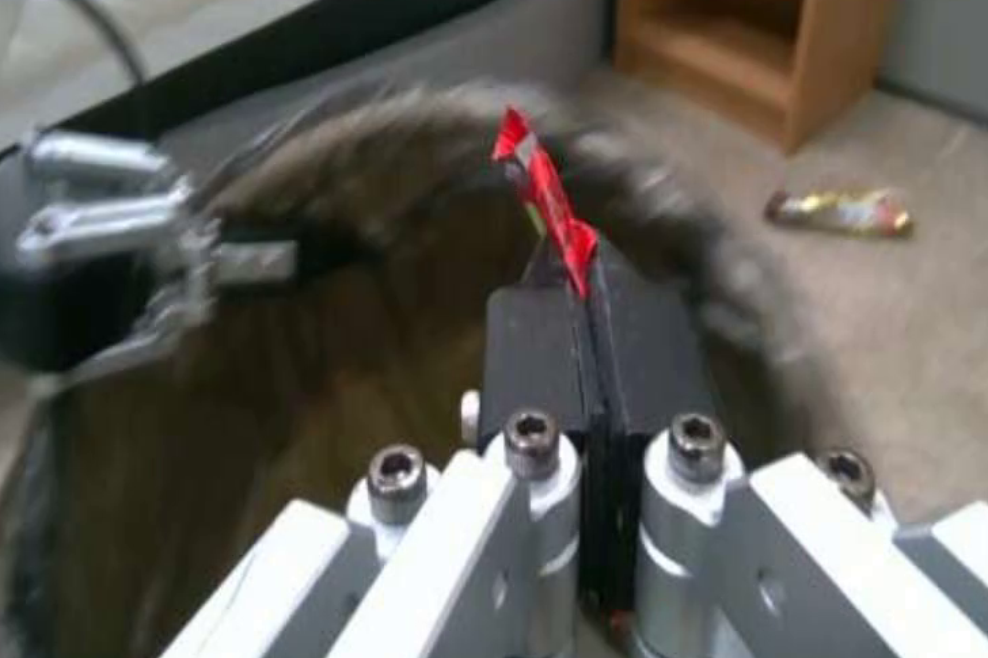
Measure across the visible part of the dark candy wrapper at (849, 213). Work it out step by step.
Actual size ~ 20.0 cm
Opposite edges: (764, 213), (908, 213)
Size in the image = 908 - 764 = 144 px
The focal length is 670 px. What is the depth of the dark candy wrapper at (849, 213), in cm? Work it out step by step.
Distance from the camera = focal length * actual size / size in the image = 670 * 20.0 / 144 = 93.1 cm
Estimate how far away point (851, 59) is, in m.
1.154
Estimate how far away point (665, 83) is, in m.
1.274
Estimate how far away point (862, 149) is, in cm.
111.0
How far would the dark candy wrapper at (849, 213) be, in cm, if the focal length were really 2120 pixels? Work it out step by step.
Distance from the camera = focal length * actual size / size in the image = 2120 * 20.0 / 144 = 294.4 cm
